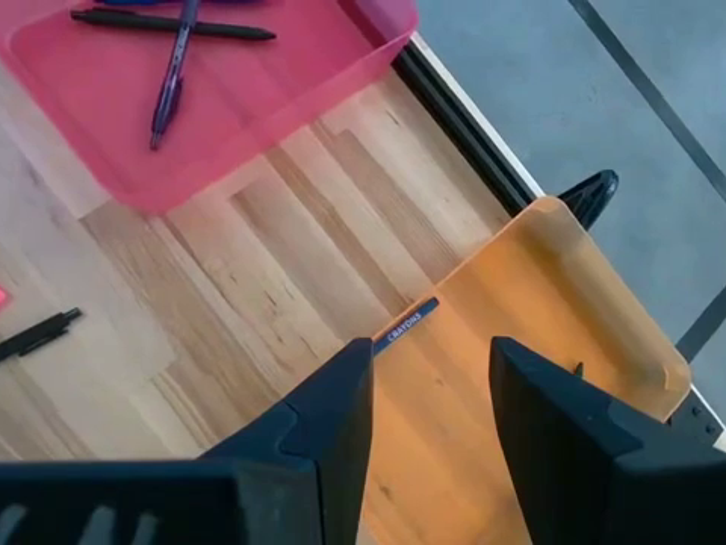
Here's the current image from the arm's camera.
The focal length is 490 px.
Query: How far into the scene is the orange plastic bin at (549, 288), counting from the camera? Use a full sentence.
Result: In camera coordinates, the orange plastic bin at (549, 288) has a depth of 42.0 cm.
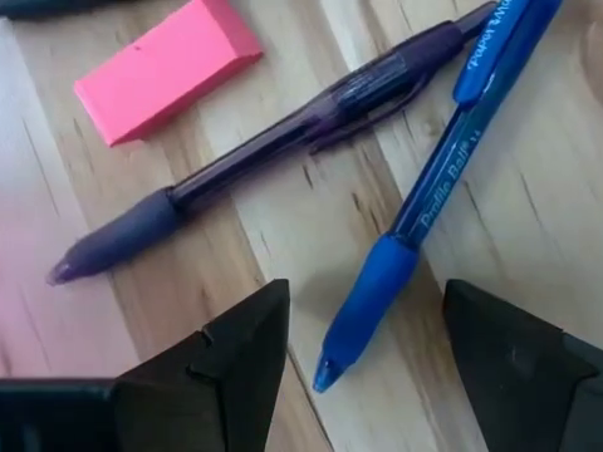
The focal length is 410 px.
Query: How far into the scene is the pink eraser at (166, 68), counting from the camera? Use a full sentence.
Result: In camera coordinates, the pink eraser at (166, 68) has a depth of 11.4 cm.
